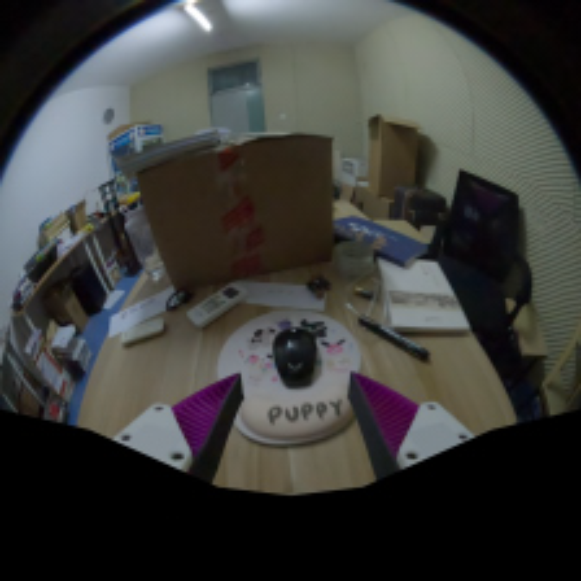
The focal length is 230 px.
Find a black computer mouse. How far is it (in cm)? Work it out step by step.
Pixel: (294, 348)
Endpoints: (273, 356), (315, 356)
Span in the image = 315 − 273 = 42 px
Actual span ≈ 6.1 cm
Distance from the camera = focal length × actual span / span in the image = 230 × 6.1 / 42 = 33.4 cm
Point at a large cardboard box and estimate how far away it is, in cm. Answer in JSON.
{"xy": [263, 203], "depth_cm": 45.1}
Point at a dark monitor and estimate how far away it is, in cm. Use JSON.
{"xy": [475, 242], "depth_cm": 97.2}
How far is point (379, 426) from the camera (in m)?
0.084
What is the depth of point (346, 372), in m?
0.322
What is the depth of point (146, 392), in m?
0.301
